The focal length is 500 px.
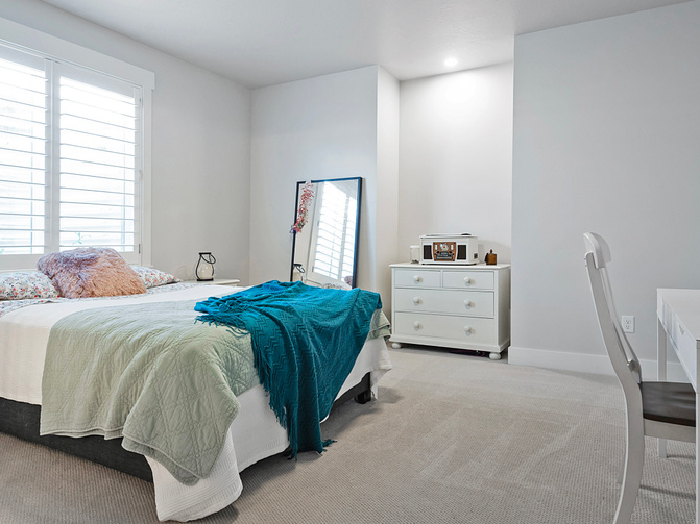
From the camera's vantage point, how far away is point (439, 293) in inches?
171

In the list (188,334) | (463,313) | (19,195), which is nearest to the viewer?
(188,334)

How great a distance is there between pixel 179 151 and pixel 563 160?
3.21 metres

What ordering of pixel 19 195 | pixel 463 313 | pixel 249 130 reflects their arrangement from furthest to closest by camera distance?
pixel 249 130 → pixel 463 313 → pixel 19 195

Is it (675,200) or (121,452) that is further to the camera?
(675,200)

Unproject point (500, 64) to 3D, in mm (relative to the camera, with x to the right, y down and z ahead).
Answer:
(1367, -1815, 4553)

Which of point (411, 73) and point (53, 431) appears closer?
point (53, 431)

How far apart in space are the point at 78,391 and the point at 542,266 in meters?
3.26

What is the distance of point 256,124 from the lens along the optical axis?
5271 millimetres

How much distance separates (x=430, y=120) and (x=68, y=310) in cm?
368

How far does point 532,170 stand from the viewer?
3.92m

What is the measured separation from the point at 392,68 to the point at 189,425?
156 inches

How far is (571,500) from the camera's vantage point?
74.0 inches

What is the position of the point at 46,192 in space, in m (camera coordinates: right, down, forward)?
(-2.08, -0.48, 3.33)

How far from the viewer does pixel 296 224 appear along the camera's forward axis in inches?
195

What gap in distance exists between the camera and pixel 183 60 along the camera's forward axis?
4.40 m

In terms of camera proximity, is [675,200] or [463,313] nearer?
[675,200]

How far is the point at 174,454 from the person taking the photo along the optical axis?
1.64 m

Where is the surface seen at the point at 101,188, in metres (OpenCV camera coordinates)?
(-1.89, -0.56, 3.69)

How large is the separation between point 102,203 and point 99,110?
0.70 metres

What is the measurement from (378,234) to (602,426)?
2526 millimetres

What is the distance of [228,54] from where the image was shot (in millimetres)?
4296

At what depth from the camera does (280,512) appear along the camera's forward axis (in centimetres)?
176
